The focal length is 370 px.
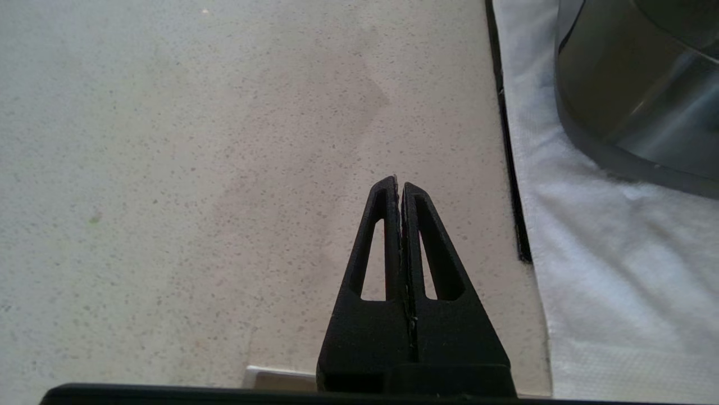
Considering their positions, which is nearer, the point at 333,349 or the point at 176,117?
the point at 333,349

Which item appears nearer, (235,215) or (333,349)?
(333,349)

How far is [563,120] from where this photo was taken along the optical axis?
1.058ft

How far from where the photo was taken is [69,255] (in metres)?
0.301

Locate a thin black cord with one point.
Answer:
[508, 152]

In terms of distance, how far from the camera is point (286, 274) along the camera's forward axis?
0.298 m

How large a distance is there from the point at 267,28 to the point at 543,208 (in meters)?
0.382

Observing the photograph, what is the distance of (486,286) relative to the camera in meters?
0.299

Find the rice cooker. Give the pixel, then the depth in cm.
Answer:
[640,96], 25.5 cm

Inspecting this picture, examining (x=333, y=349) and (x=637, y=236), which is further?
(x=637, y=236)

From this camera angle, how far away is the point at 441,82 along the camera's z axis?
417 millimetres

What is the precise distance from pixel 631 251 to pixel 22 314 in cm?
49.0

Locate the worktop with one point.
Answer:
[196, 141]

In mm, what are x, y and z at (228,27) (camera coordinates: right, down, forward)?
(-165, -224, 456)

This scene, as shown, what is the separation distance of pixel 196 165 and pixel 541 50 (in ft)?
1.289

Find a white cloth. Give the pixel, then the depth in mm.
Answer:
(606, 252), 309 mm

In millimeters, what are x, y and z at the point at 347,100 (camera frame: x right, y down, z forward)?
(-14, -115, 399)

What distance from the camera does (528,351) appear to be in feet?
0.905

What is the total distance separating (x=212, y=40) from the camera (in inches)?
17.44

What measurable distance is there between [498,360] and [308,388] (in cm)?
22.2

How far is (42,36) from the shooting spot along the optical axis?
1.438ft
